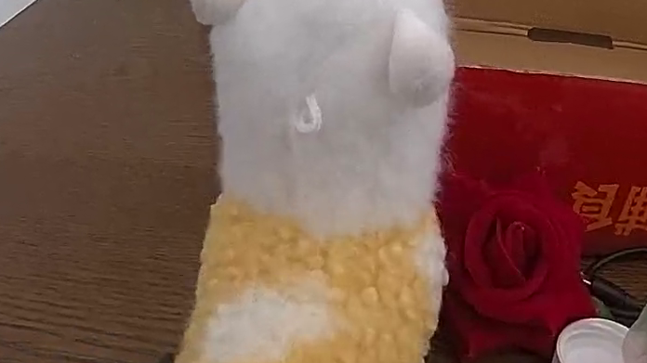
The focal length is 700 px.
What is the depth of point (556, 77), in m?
0.188
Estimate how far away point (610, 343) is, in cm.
18.2
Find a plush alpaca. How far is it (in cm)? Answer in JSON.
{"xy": [320, 270], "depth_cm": 13.1}
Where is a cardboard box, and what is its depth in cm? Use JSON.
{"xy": [578, 44], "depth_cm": 40.3}
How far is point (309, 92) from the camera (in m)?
0.125
